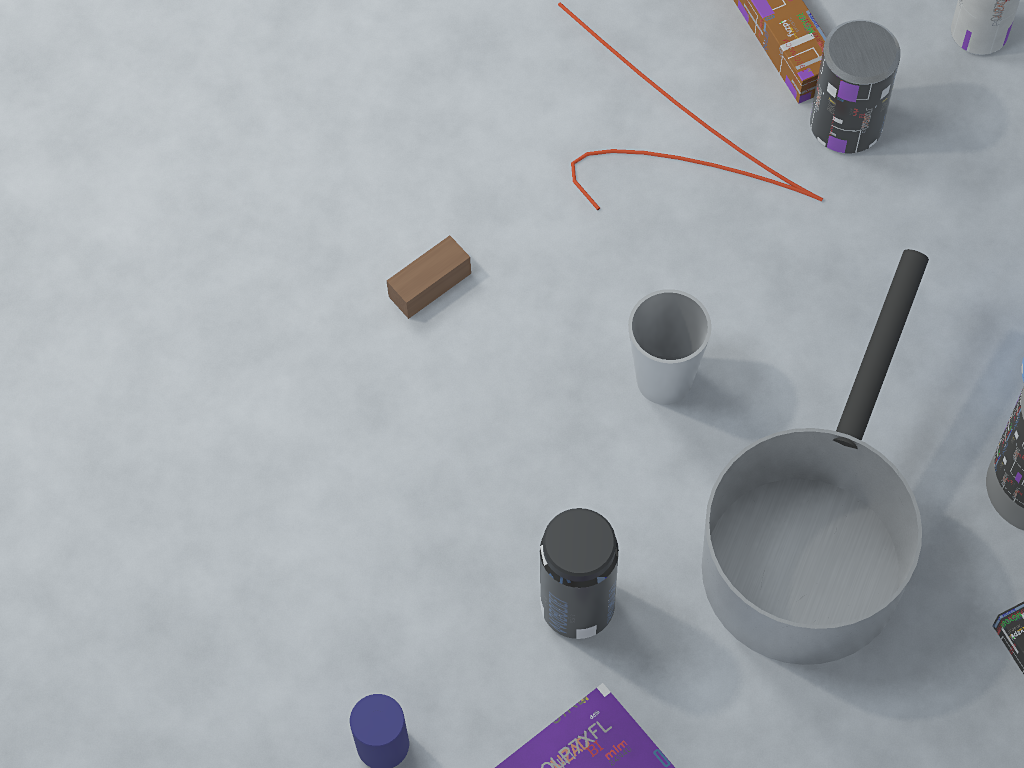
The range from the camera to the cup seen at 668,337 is 1.91 m.
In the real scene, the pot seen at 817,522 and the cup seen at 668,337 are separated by 0.20 m, point to point.
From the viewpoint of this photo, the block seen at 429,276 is 1.94 m away.
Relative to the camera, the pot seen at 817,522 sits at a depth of 1.86 m.
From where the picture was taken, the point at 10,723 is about 1.80 m away.
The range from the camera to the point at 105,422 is 1.92 m.
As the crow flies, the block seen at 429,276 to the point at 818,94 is 0.38 m.
